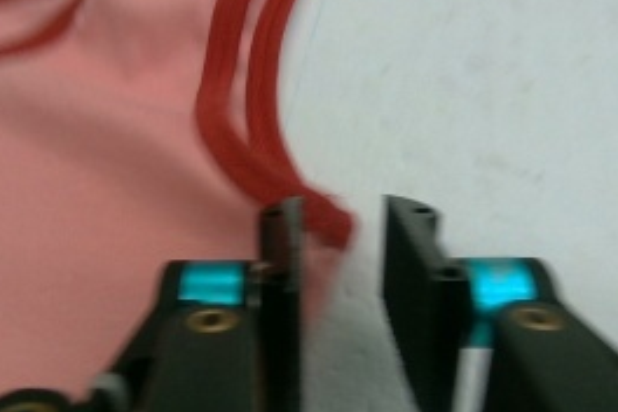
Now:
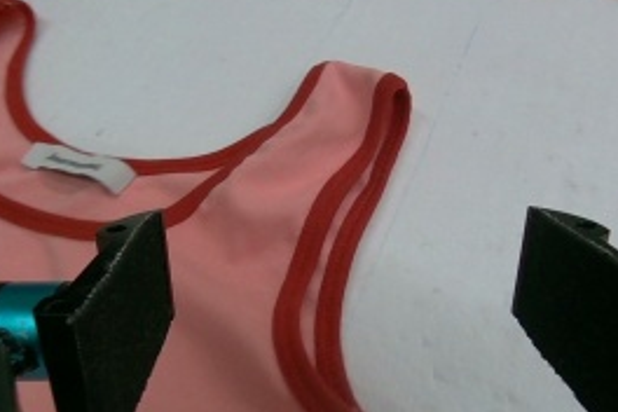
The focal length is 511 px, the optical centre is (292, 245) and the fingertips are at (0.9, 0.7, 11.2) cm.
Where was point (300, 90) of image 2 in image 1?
out of view
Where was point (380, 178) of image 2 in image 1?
out of view
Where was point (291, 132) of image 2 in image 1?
out of view
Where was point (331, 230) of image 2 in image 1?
[247, 24]
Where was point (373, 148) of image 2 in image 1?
out of view
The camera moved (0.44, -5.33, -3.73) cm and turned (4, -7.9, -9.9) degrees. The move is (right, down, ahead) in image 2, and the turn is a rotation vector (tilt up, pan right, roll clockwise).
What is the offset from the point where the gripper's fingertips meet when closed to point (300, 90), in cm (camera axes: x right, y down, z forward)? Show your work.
In image 1: out of view, so can't triangulate
Estimated depth ≈ 23.7 cm
Right of the camera = (x − centre x) × depth ÷ focal length = (300 − 292) × 23.7 ÷ 511 = 0.4 cm
Down from the camera = (y − centre y) × depth ÷ focal length = (90 − 245) × 23.7 ÷ 511 = -7.2 cm
From the fingertips = (right, down, depth) − fingertips = (0.4, -7.2, 23.7) − (0.9, 0.7, 11.2) = (-0.5, -7.9, 12.5) cm
Between the fingers? no
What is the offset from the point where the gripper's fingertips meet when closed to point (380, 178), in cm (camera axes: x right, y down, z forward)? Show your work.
In image 1: out of view, so can't triangulate
Estimated depth ≈ 21.6 cm
Right of the camera = (x − centre x) × depth ÷ focal length = (380 − 292) × 21.6 ÷ 511 = 3.7 cm
Down from the camera = (y − centre y) × depth ÷ focal length = (178 − 245) × 21.6 ÷ 511 = -2.8 cm
From the fingertips = (right, down, depth) − fingertips = (3.7, -2.8, 21.6) − (0.9, 0.7, 11.2) = (2.8, -3.5, 10.4) cm
Between the fingers? no
